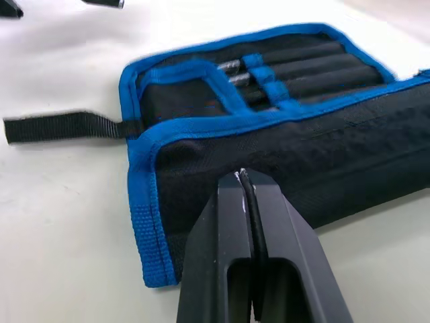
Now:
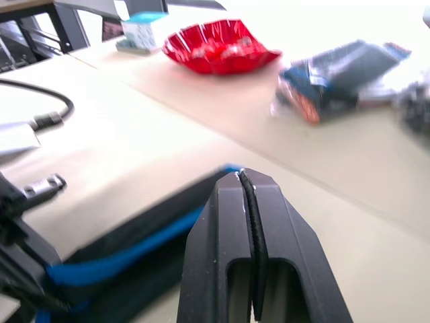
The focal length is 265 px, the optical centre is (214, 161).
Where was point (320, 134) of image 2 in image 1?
out of view
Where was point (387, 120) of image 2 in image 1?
out of view
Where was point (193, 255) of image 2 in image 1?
on the gripper
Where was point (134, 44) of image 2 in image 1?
out of view
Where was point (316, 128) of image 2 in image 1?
out of view
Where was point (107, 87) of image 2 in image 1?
out of view
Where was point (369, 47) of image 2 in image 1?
out of view
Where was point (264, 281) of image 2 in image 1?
on the gripper
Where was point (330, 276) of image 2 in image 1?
on the gripper
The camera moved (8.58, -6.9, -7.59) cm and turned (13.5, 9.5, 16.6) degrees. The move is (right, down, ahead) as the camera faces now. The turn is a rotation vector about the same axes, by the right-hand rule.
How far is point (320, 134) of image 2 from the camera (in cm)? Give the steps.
In image 1: out of view, so can't triangulate
Estimated depth ~ 30.1 cm
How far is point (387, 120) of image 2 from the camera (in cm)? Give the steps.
In image 1: out of view, so can't triangulate
Estimated depth ~ 30.5 cm
